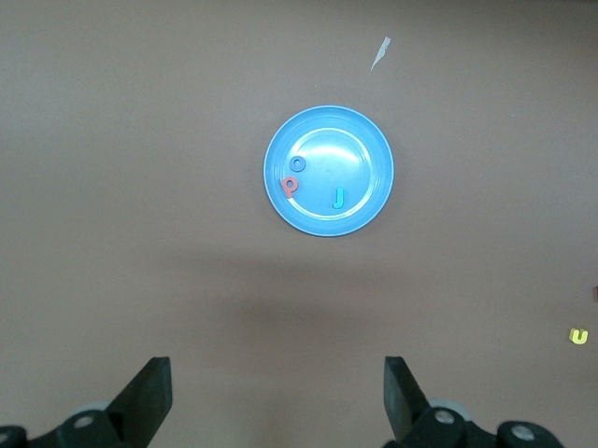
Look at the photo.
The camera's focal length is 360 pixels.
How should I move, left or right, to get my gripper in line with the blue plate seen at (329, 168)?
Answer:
The blue plate seen at (329, 168)? right.
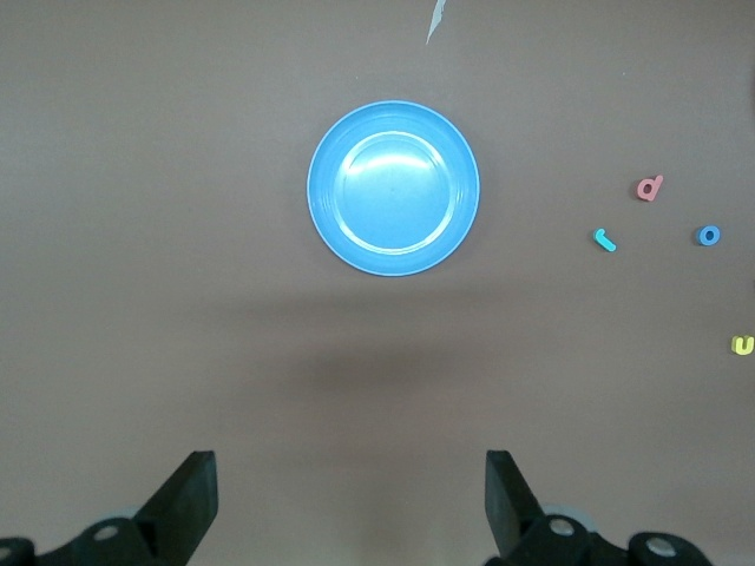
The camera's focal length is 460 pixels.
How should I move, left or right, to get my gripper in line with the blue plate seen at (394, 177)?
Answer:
The blue plate seen at (394, 177)? right.
